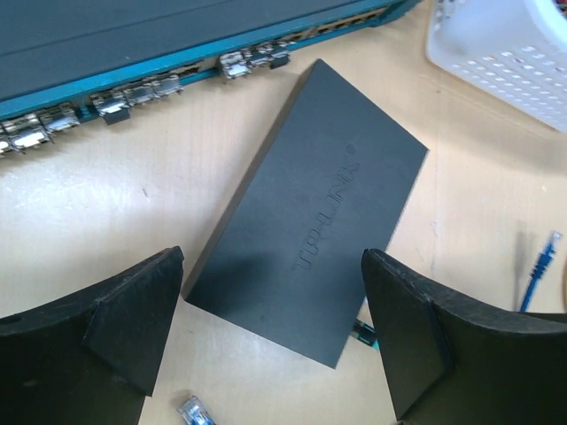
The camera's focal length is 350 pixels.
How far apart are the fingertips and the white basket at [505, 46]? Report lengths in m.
0.191 m
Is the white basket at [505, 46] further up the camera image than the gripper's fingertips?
yes
